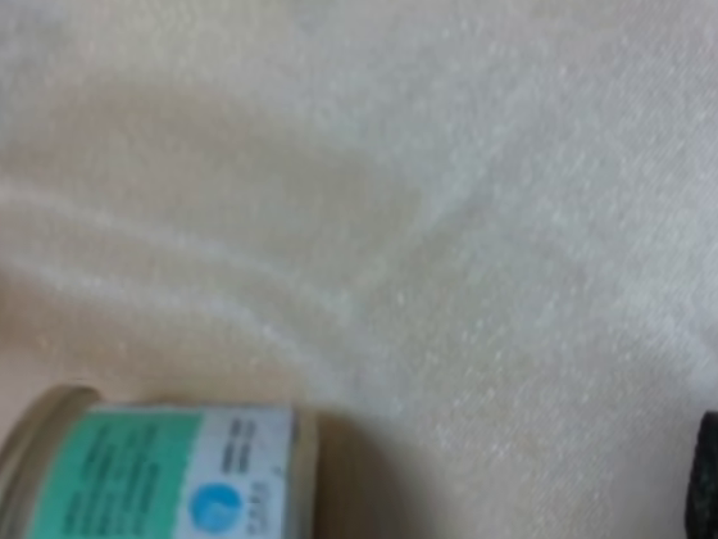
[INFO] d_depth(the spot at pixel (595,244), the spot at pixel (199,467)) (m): 0.03
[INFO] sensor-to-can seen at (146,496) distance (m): 0.10
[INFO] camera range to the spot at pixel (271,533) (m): 0.10
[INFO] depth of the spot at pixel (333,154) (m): 0.13
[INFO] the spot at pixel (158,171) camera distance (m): 0.13
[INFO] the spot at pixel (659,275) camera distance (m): 0.13
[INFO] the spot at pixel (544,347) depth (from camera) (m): 0.13
